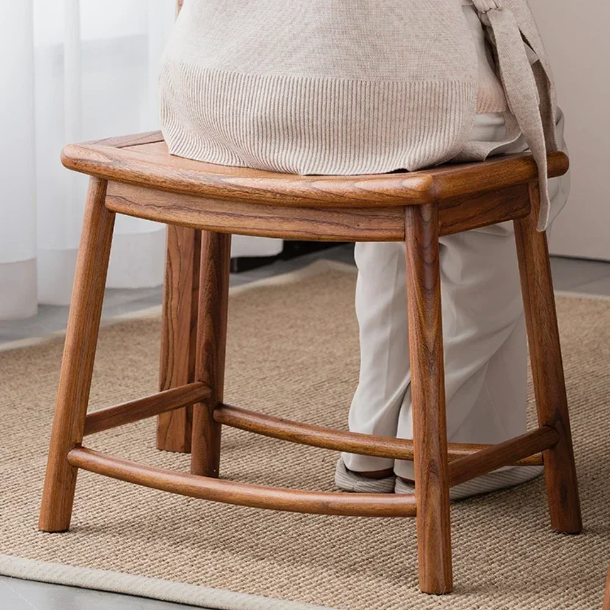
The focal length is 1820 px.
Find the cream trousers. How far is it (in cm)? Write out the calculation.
Position in the image: (465, 332)
Edges: (398, 473), (559, 113)
Size in the image = sqrt((559 - 398)**2 + (473 - 113)**2) = 394 px
Physical size ~ 50.2 cm
Depth = focal length * physical size / size in the image = 1820 * 50.2 / 394 = 231.9 cm
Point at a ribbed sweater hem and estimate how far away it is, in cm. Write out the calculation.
Position in the image: (312, 121)
Edges: (160, 113), (470, 128)
Size in the image = sqrt((470 - 160)**2 + (128 - 113)**2) = 310 px
Physical size ~ 32.2 cm
Depth = focal length * physical size / size in the image = 1820 * 32.2 / 310 = 189.0 cm
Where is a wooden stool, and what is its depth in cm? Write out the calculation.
Position in the image: (310, 217)
Edges: (75, 290), (562, 371)
Size in the image = sqrt((562 - 75)**2 + (371 - 290)**2) = 494 px
Physical size ~ 54.6 cm
Depth = focal length * physical size / size in the image = 1820 * 54.6 / 494 = 201.2 cm
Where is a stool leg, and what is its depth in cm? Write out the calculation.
Position in the image: (429, 399)
Edges: (420, 207), (435, 591)
Size in the image = sqrt((435 - 420)**2 + (591 - 207)**2) = 384 px
Physical size ~ 40.6 cm
Depth = focal length * physical size / size in the image = 1820 * 40.6 / 384 = 192.4 cm
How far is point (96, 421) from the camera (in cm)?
214.9
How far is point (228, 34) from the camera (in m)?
1.918
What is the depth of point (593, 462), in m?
2.449
